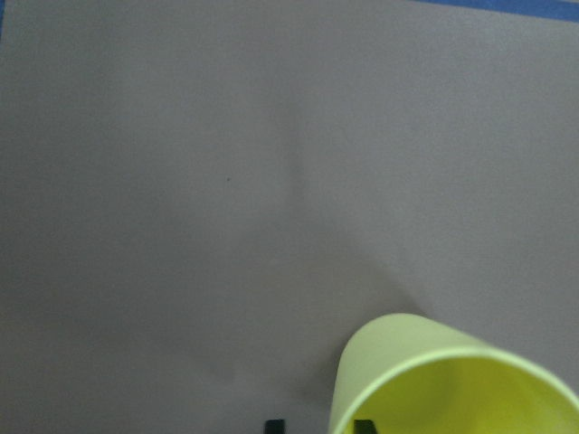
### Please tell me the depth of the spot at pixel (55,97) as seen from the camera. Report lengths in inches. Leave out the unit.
7.5

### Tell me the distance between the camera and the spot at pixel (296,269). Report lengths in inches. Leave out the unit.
7.6

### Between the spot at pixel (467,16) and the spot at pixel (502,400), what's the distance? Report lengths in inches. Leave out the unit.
6.9

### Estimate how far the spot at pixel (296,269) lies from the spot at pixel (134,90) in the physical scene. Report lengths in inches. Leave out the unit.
4.4

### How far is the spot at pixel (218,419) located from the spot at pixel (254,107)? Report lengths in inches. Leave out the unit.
5.6

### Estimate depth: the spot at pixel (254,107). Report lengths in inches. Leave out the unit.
7.7

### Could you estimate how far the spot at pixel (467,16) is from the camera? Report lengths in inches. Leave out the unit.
7.9

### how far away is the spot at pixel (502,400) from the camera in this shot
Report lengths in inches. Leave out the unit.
7.0

